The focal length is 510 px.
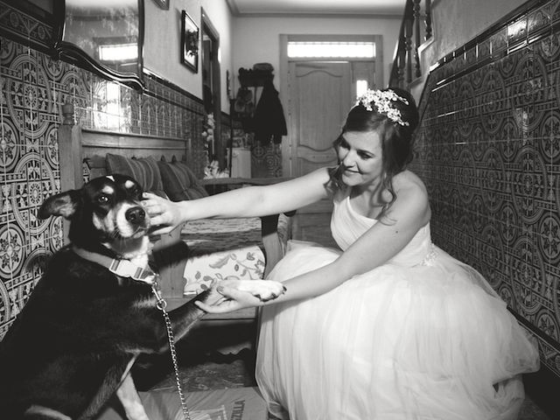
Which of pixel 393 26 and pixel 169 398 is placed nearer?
pixel 169 398

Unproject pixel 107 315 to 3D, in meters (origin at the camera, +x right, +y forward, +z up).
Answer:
(-0.48, 1.41, -0.29)

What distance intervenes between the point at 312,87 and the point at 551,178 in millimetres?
6642

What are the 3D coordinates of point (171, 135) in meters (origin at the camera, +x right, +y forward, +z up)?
(-0.91, 4.24, 0.62)

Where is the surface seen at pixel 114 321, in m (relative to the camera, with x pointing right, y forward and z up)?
(-0.46, 1.41, -0.31)

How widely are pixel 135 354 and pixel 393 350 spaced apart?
2.50 ft

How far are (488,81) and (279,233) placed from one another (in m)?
1.51

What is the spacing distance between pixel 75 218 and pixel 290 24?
754cm

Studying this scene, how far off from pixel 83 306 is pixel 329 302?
0.73 meters

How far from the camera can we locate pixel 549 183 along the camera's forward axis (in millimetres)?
2162

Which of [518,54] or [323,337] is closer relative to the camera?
[323,337]

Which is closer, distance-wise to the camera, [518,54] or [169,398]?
[169,398]

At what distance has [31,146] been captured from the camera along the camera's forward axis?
184 cm

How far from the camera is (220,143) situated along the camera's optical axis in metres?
6.71

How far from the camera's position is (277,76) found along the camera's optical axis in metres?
8.38

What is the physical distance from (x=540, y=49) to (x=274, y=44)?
21.5ft

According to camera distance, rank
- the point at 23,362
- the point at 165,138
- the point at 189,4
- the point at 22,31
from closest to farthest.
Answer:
the point at 23,362
the point at 22,31
the point at 165,138
the point at 189,4

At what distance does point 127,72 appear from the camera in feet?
9.84

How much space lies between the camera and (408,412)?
1495 millimetres

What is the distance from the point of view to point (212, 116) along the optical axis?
5680 millimetres

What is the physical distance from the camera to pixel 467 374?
5.06 feet

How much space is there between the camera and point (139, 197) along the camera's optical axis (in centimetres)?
167

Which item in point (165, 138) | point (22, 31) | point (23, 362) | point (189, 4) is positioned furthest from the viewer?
point (189, 4)
